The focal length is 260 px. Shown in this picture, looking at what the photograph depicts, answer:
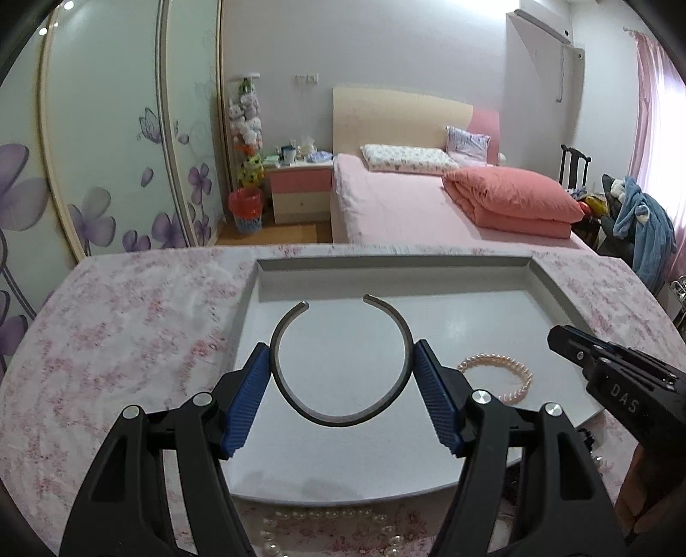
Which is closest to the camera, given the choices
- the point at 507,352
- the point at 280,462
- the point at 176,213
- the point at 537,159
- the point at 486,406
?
the point at 486,406

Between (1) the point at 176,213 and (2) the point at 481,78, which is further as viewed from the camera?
(2) the point at 481,78

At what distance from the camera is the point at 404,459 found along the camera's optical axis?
137mm

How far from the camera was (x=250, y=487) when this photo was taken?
0.385 ft

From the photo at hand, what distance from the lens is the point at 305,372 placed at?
0.191 m

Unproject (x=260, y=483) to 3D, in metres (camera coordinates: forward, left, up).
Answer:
(0.121, 0.050, -0.126)

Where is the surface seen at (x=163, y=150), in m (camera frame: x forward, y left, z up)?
(1.025, 0.931, 0.671)

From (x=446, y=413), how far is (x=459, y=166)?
6.422 ft

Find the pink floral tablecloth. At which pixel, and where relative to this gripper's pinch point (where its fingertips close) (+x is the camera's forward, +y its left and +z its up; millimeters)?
(129,343), offset (64, 212, -30)

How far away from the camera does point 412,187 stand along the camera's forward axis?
1420mm

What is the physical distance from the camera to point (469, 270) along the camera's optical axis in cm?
27.3

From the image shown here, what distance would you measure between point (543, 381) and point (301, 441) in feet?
0.683

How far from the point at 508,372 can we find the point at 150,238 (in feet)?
4.519

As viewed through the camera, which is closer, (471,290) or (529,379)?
(529,379)

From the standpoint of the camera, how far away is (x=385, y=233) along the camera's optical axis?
39.99 inches

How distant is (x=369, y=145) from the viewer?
184.7cm

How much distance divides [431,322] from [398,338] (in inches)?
1.53

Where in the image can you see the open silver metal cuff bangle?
(341,364)

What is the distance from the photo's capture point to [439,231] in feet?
3.418
